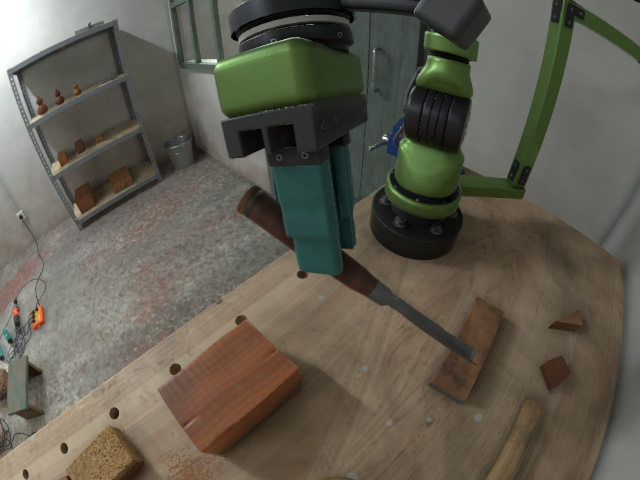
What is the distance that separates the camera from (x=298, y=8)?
3.85 inches

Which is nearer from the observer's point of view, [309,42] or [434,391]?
[309,42]

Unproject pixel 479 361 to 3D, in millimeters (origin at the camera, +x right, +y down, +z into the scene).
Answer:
(203, 154, 303)

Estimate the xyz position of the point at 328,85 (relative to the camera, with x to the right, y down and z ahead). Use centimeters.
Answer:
(0.4, -7.0, 11.6)

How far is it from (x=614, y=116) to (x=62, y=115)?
10.713 feet

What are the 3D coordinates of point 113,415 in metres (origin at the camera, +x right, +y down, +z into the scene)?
(-0.290, 0.247, 0.275)

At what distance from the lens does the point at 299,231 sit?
0.167 meters

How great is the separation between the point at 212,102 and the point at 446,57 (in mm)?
2193

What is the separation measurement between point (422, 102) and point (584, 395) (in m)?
0.501

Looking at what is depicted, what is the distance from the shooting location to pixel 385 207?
19.17 inches

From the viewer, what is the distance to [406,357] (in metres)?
0.342

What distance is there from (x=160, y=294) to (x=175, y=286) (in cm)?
10.4

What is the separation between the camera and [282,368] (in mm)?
280

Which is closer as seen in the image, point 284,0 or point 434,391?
point 284,0

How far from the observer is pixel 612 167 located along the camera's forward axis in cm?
49.4

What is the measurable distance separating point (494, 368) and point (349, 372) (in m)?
0.204

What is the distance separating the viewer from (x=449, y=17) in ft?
0.266

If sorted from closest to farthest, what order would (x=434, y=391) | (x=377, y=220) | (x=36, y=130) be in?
1. (x=434, y=391)
2. (x=377, y=220)
3. (x=36, y=130)

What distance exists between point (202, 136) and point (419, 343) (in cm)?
278.0

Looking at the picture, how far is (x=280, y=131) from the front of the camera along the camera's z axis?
12.7cm

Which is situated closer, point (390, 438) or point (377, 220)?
point (390, 438)

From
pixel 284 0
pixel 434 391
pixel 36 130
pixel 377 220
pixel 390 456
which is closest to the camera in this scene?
pixel 284 0

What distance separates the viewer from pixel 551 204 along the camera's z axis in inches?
28.16
